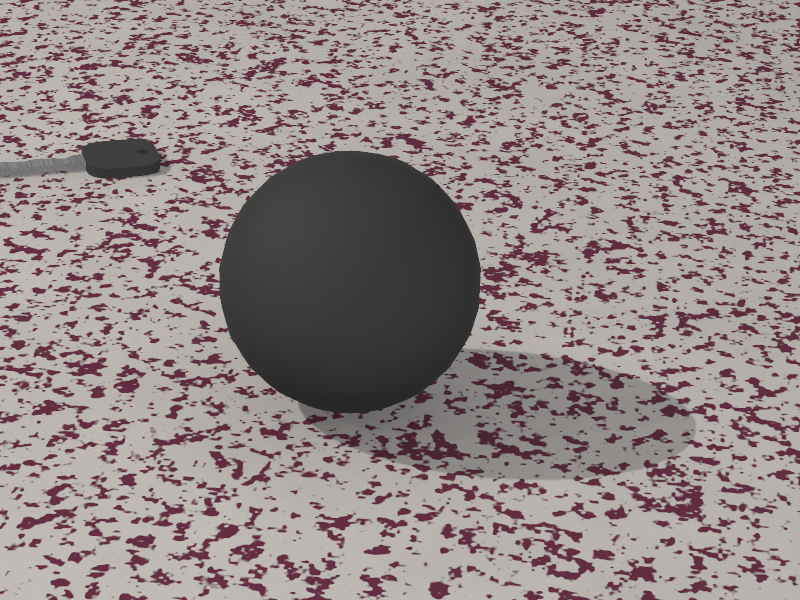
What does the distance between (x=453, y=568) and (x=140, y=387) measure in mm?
115

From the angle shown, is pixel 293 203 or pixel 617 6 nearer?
pixel 293 203

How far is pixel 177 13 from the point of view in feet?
2.73

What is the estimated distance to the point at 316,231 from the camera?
0.51 m

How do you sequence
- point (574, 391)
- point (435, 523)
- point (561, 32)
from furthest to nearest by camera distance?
1. point (561, 32)
2. point (574, 391)
3. point (435, 523)

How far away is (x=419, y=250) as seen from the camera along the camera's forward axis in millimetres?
514

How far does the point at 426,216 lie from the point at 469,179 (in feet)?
0.57

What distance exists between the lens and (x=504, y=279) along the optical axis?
623 mm

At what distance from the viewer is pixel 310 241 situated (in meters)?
0.51

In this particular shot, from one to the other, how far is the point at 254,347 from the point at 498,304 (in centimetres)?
10.6

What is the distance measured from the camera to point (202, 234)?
0.65 metres

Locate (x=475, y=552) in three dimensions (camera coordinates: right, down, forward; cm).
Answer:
(1.7, 5.8, 49.0)

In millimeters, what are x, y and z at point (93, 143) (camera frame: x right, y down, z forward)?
(-101, -52, 700)

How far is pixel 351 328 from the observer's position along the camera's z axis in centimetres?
51.0

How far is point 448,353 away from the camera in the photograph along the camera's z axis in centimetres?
52.8

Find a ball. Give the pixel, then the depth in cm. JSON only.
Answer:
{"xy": [350, 281], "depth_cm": 50.8}

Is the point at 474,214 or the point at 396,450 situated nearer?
the point at 396,450
